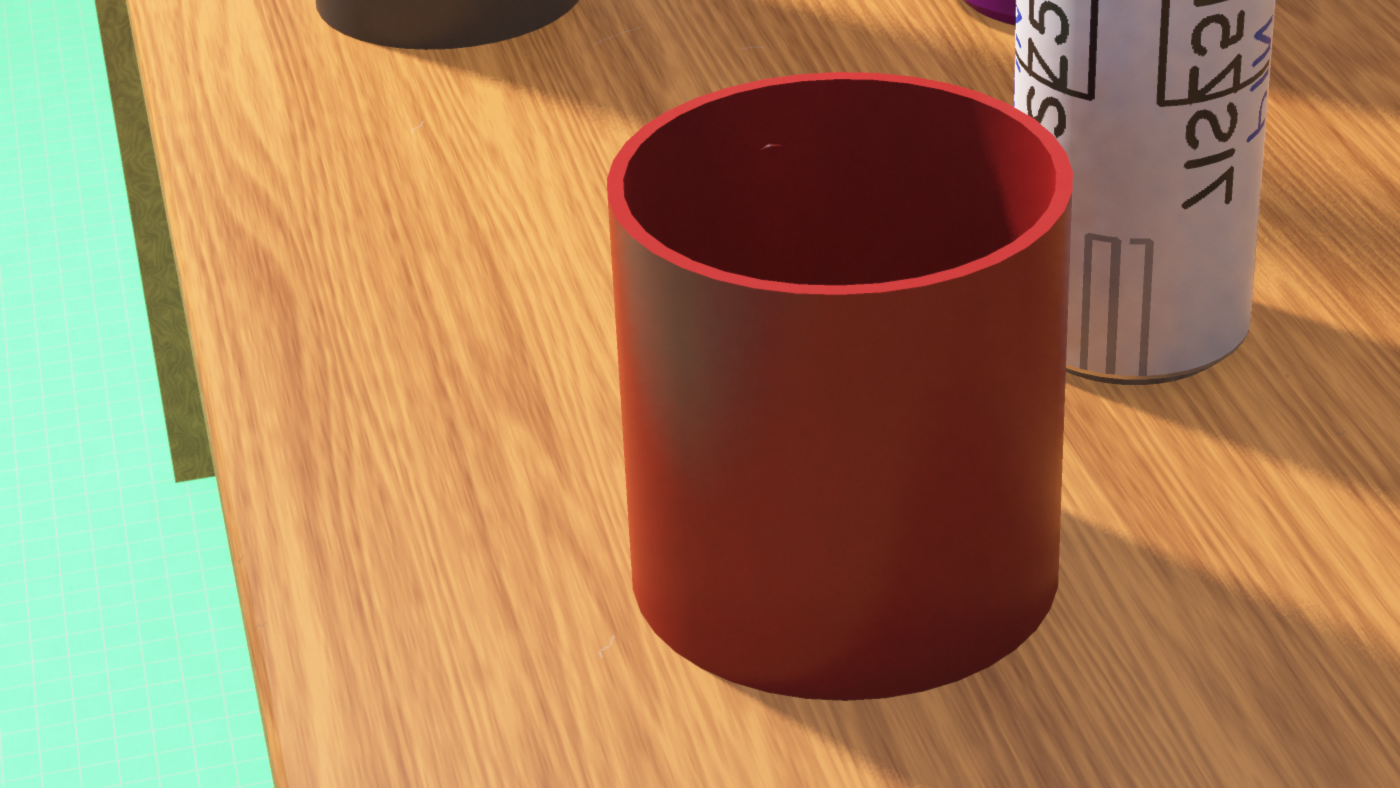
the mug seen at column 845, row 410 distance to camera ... 49 centimetres
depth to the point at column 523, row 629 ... 55 centimetres
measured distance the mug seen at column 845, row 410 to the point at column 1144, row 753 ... 8 centimetres
